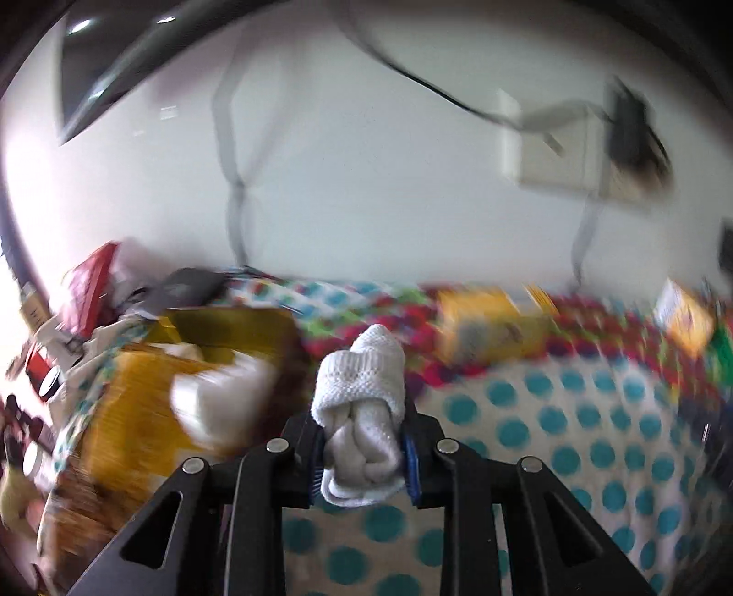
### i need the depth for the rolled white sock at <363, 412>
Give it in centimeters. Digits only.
9.4

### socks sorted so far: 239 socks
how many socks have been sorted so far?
239 socks

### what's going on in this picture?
a black gripper is holding a rolled white sock over a cloth with teal polka dots, with a bag or box of stuff on the left and a white wall with cables behind.

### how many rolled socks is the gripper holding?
the gripper is holding one rolled sock.

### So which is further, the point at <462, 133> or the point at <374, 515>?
point at <462, 133>

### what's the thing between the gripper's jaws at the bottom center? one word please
sock

